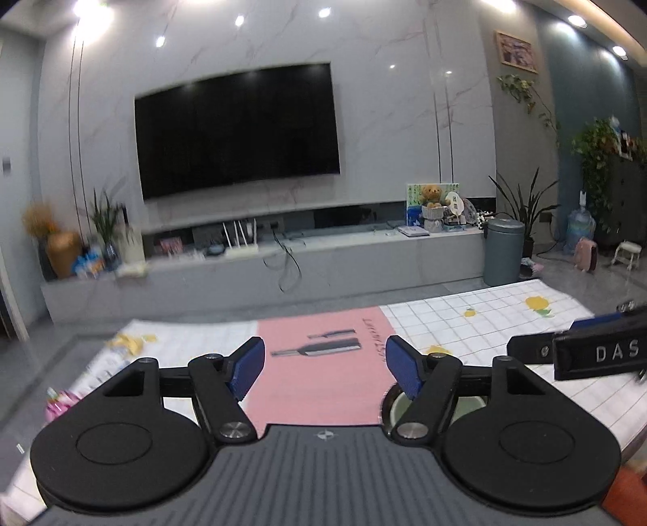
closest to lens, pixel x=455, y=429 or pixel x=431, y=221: Pixel x=455, y=429.
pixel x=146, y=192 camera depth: 154 cm.
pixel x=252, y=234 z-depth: 173 cm.
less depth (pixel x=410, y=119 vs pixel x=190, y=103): Pixel x=190, y=103.
